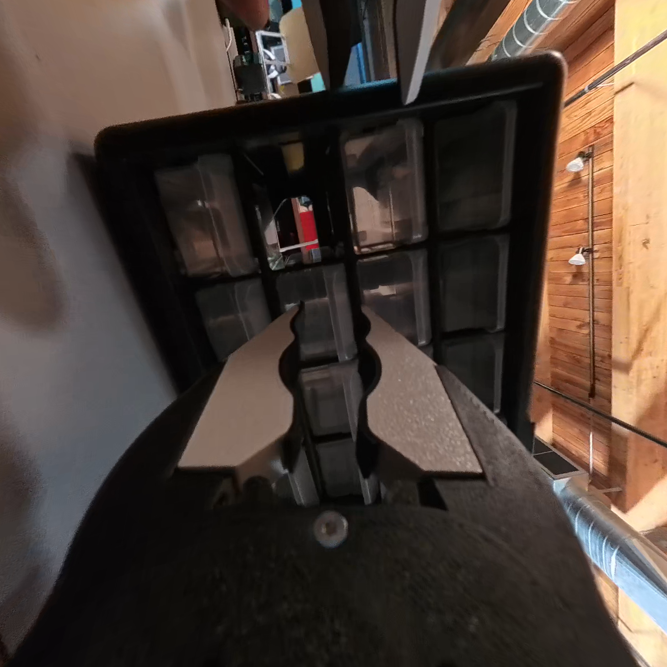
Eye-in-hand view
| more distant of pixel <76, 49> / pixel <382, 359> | pixel <76, 49> |
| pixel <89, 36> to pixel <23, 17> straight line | 4.8 centimetres |
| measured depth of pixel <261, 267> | 15.3 centimetres |
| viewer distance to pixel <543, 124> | 13.2 centimetres |
